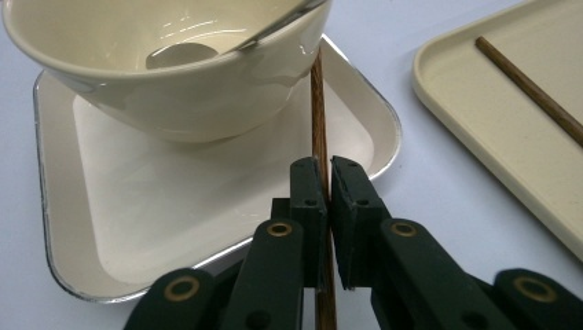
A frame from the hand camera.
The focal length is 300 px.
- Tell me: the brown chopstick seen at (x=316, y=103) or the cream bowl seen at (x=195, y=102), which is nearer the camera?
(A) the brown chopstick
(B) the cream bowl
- (B)
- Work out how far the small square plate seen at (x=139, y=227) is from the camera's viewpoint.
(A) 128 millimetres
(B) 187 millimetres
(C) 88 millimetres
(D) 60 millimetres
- (A)
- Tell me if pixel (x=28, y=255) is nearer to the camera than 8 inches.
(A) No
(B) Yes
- (B)
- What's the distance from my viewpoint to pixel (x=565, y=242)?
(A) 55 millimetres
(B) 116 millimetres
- (B)
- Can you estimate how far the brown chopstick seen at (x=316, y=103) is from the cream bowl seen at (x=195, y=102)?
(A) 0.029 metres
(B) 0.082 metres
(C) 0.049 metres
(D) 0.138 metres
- (C)
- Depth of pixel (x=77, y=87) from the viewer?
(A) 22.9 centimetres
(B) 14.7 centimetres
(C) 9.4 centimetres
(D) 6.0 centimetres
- (C)
